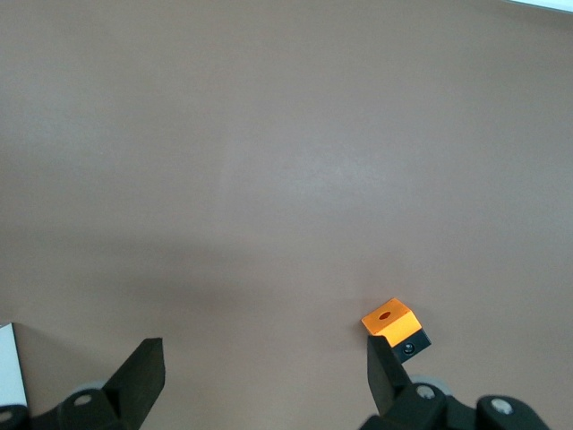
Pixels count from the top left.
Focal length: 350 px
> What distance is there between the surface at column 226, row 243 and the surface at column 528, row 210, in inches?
21.1 in
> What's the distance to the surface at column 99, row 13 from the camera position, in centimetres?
55.4 cm
